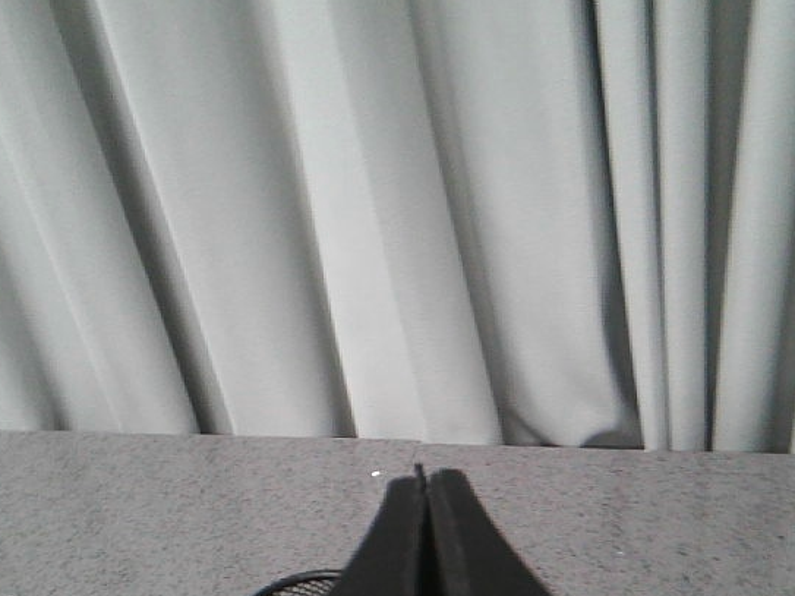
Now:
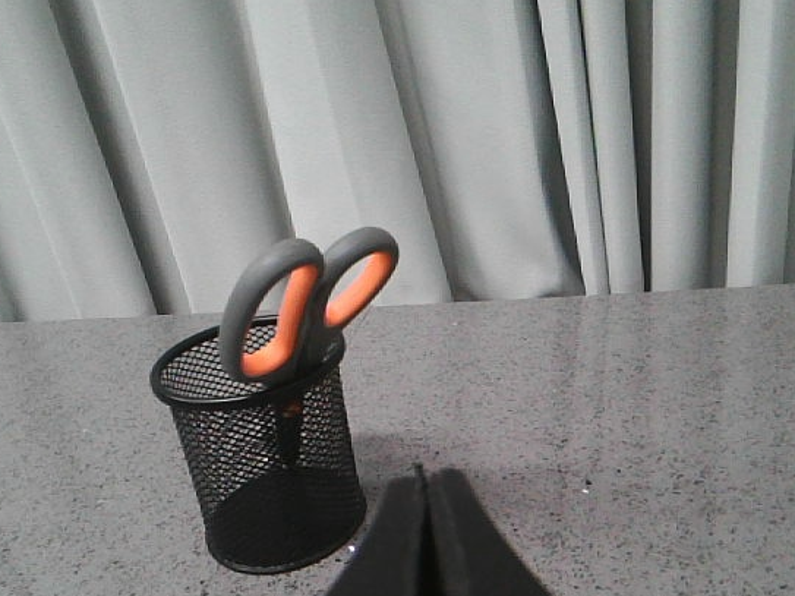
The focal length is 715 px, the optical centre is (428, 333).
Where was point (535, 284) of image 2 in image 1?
[588, 423]
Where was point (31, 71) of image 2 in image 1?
[75, 198]
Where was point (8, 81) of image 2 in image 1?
[51, 208]
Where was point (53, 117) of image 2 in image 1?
[97, 243]
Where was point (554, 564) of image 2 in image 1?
out of view
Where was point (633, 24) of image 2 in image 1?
[711, 183]
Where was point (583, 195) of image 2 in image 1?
[647, 352]
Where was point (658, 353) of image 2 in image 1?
[726, 555]
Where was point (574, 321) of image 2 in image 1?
[633, 490]
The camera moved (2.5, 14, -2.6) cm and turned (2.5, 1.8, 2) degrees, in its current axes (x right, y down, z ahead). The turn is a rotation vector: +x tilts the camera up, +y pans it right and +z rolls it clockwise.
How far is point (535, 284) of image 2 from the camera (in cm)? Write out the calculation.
Match in image 1: (588, 423)
Lens distortion: small
Without the rotation = (588, 423) rotated by (-2.5, -1.8, -2) degrees = (569, 449)
Disparity in y = 449 - 284 = 165 px
Pixels from centre = 449 - 333 = 116 px
Depth = (focal length * move down - pixels from centre * move ahead) / disparity = (715 * 14 - 116 * (-2.6)) / 165 = (10010 - (-301.6)) / 165 = 10311.6 / 165 = 62.5 cm
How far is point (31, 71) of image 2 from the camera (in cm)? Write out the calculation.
Match in image 1: (75, 198)
Lens distortion: small
Without the rotation = (75, 198) rotated by (-2.5, -1.8, -2) degrees = (45, 241)
Disparity in y = 241 - 71 = 170 px
Pixels from centre = 241 - 333 = -92 px
Depth = (focal length * move down - pixels from centre * move ahead) / disparity = (715 * 14 - (-92) * (-2.6)) / 170 = (10010 - 239.2) / 170 = 9770.8 / 170 = 57.5 cm
